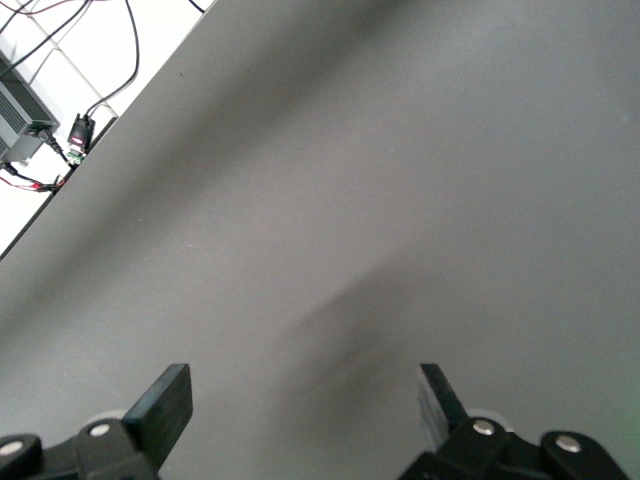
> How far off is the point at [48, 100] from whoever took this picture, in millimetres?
694
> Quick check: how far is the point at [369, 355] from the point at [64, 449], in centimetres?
60.6
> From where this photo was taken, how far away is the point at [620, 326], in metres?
0.576
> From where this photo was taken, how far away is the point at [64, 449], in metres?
0.112
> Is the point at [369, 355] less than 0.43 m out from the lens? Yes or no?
No.
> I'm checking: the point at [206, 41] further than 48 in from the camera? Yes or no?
No.
